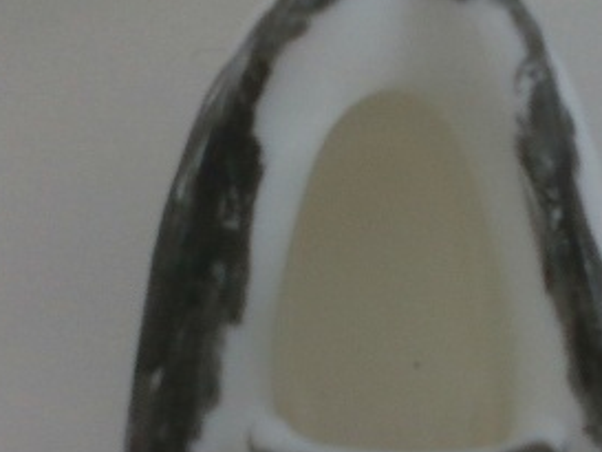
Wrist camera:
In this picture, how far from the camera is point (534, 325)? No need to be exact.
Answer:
~13cm
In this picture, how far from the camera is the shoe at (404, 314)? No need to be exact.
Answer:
~13cm
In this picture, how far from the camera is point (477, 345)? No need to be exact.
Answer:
~13cm
